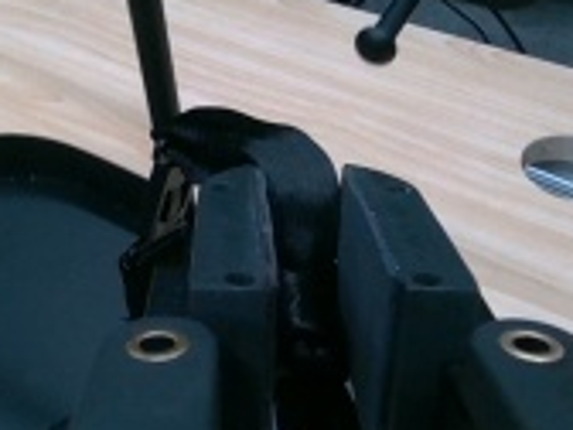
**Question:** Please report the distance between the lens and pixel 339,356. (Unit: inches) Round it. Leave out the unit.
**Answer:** 4

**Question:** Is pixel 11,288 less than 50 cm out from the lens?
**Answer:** Yes.

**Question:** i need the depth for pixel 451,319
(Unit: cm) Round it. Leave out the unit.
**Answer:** 8

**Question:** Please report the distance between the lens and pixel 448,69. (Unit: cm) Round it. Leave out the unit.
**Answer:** 44

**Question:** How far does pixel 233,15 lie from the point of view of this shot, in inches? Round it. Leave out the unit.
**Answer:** 19

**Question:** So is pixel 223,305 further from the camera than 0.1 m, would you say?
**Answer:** No.

